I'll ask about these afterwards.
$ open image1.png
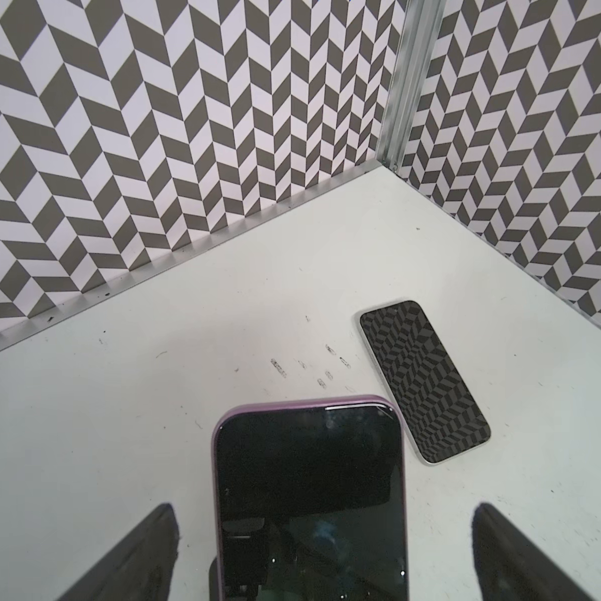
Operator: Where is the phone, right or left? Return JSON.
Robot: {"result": "right"}
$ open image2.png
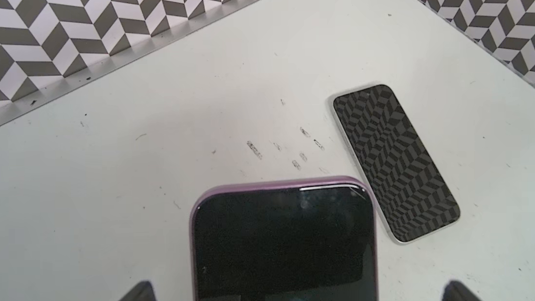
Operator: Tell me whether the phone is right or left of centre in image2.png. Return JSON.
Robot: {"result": "right"}
